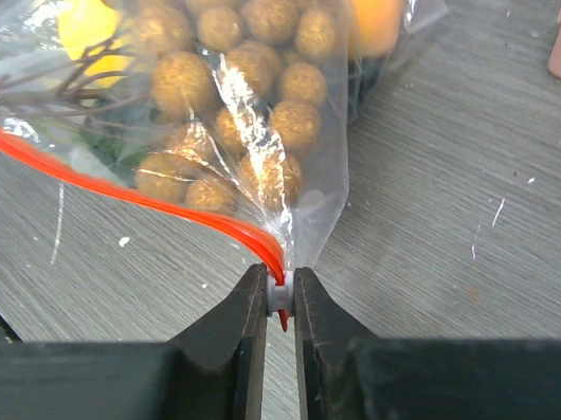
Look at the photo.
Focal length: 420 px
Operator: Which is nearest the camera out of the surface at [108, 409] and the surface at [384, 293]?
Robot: surface at [108, 409]
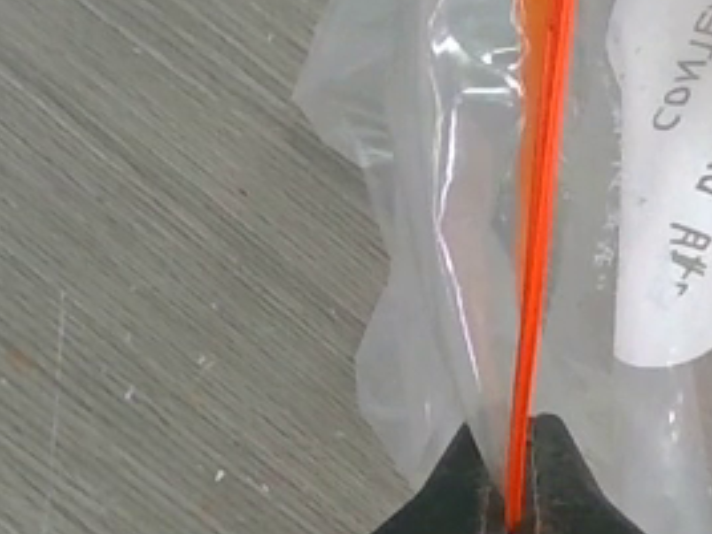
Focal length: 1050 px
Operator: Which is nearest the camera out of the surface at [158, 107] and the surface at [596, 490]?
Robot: surface at [596, 490]
